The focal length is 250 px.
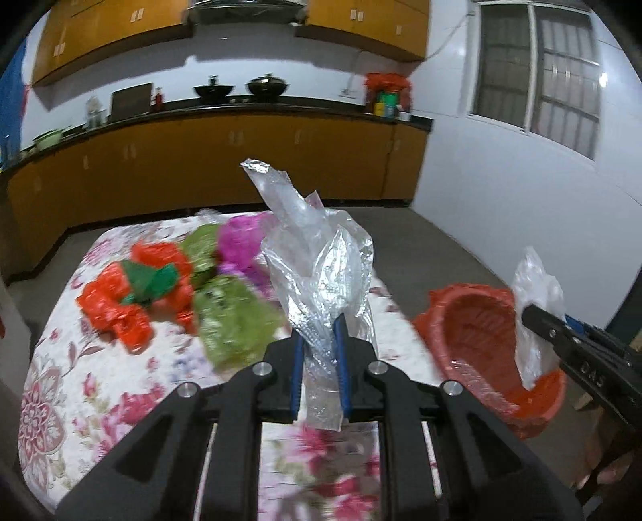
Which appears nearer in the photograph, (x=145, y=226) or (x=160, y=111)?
(x=145, y=226)

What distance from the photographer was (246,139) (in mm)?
1422

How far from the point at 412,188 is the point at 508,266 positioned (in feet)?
3.699

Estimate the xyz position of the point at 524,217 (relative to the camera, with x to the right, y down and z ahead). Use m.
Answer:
(1.258, -0.272, 1.110)

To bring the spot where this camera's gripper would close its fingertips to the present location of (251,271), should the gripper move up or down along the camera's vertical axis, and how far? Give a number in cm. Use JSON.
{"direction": "up", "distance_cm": 2.3}

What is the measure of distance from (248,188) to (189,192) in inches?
16.93

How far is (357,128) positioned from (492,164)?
100.4 cm

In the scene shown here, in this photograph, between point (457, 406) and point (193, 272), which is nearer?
point (457, 406)

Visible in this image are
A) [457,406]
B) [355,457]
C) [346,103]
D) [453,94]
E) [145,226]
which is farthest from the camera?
[346,103]

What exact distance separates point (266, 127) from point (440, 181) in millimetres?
1406

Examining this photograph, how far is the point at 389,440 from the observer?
46 millimetres

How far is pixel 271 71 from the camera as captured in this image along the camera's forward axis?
5.216 feet

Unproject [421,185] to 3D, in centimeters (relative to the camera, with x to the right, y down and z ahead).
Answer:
(90.7, -68.7, 200.3)

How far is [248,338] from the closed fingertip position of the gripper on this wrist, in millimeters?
132

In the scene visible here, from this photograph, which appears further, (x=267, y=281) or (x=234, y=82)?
(x=234, y=82)

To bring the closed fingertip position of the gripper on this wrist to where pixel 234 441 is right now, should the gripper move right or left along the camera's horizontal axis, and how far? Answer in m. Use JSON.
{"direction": "left", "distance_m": 0.020}

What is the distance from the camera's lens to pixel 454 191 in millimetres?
1654

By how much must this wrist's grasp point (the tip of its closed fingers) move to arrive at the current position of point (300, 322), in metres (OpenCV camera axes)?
(-0.008, -0.008, -0.023)

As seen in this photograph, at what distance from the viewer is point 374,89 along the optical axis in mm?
1812

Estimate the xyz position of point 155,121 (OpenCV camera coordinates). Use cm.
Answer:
(-105.2, -89.7, 111.9)

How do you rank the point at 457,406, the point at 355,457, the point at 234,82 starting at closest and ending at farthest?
the point at 457,406 → the point at 355,457 → the point at 234,82

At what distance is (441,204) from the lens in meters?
1.803

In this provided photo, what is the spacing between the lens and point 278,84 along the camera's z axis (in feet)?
4.554

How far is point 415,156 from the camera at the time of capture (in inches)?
73.55

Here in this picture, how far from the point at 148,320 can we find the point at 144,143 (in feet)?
5.142

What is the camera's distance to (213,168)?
1450 millimetres

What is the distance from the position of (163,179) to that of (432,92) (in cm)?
224.3
